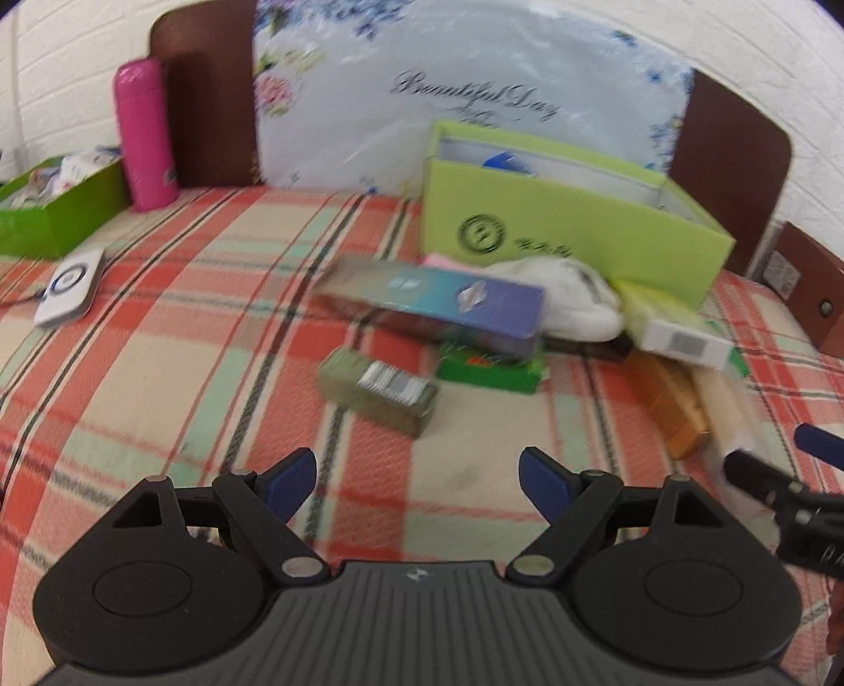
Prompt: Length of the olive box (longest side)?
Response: 6.3 centimetres

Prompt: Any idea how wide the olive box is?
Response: 3.1 centimetres

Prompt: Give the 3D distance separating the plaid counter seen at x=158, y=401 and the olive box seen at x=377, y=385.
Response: 13.3 centimetres

